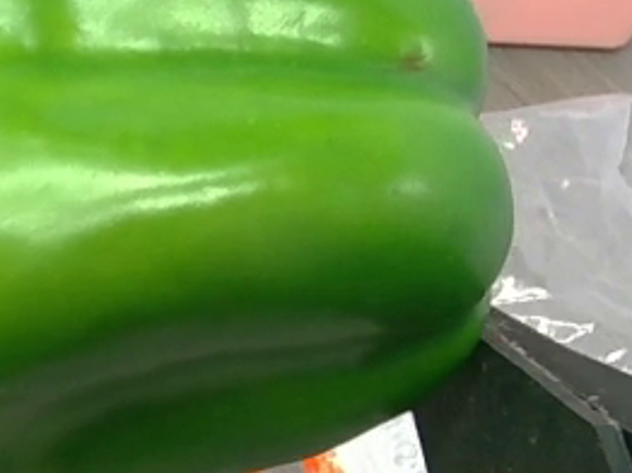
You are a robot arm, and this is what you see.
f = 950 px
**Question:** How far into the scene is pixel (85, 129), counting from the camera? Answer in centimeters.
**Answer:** Roughly 8.7 cm from the viewpoint.

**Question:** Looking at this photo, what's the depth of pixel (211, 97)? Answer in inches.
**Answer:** Depth: 3.7 in.

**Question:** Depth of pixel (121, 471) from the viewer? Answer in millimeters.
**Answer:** I'd say 113 mm.

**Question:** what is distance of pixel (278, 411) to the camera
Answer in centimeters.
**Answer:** Maybe 11.7 cm.

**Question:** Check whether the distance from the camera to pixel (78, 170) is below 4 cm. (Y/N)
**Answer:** N

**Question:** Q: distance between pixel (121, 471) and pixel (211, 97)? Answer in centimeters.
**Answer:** Approximately 4.8 cm.

